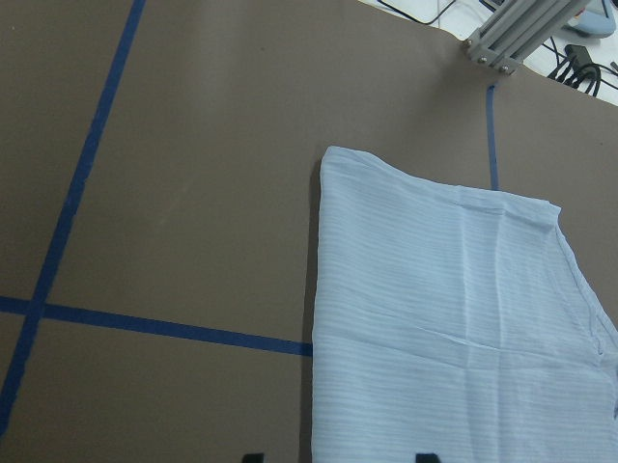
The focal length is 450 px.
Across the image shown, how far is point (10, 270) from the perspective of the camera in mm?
305

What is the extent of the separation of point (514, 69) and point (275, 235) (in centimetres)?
39.4

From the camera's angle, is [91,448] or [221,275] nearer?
[91,448]

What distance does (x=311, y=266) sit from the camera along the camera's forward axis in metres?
0.39

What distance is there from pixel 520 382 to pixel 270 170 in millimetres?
304

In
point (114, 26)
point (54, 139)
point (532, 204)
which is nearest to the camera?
point (54, 139)

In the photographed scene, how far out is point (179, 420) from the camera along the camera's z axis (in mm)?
310

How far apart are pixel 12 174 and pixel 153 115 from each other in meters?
0.12

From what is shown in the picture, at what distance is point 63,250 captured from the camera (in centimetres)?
32.1

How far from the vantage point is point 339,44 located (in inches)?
19.20

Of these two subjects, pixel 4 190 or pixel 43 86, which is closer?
pixel 4 190

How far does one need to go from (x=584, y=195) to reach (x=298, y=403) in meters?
0.44

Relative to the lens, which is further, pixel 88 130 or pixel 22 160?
pixel 88 130

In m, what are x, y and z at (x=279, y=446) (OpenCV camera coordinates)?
(-0.022, 0.154, 0.327)

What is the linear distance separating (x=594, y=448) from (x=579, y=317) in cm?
12.5

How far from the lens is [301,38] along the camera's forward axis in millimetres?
472

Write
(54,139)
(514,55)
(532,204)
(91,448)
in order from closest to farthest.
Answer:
(91,448) < (54,139) < (532,204) < (514,55)

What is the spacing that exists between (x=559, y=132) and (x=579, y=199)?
3.64 inches

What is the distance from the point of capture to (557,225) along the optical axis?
51.1cm

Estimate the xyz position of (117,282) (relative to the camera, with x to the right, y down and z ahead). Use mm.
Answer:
(-140, 35, 327)

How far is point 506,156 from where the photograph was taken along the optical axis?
0.52 meters

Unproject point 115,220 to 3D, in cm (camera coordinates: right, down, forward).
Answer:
(-14.7, -1.0, 34.1)

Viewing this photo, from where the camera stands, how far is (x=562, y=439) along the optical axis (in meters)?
0.41
